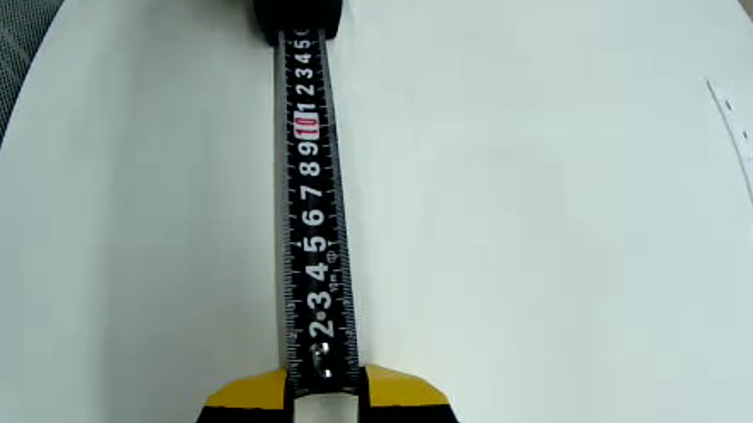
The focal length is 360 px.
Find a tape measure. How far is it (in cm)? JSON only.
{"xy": [318, 304], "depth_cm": 11.8}
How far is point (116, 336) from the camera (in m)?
0.129
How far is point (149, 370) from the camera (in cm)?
12.5
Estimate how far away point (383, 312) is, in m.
0.133
